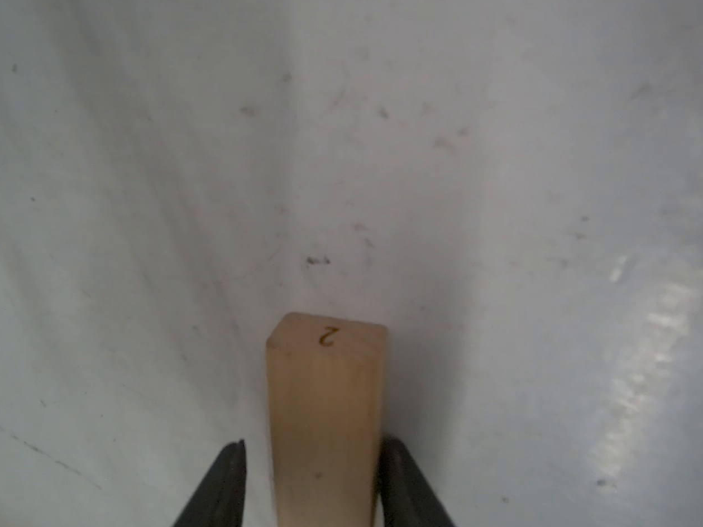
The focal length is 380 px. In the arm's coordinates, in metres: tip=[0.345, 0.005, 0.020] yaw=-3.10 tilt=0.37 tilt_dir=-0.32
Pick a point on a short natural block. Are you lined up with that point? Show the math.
Short natural block: at (325, 436)
Where the gripper would land: (315, 462)
Offset right in the picture ≈ 0.005 m
Offset up in the picture ≈ 0.019 m
Picture right, in the arm's axes = (cos(yaw), sin(yaw)) = (cos(-3.10), sin(-3.10)) = (-0.999, -0.042)
Picture up, in the arm's axes = (-sin(yaw), cos(yaw)) = (0.042, -0.999)
Move = offset right × picture right + offset up × picture up = 0.005 × (-0.999, -0.042) + 0.019 × (0.042, -0.999) = (-0.004, -0.019) m
Goal = tip + move = (0.345, 0.005) + (-0.004, -0.019) = (0.341, -0.014) m
Length of the move = √((-0.004)² + (-0.019)²) = 0.019 m
Lined up (within 0.02 m)? 0.019 < 0.02, so yes
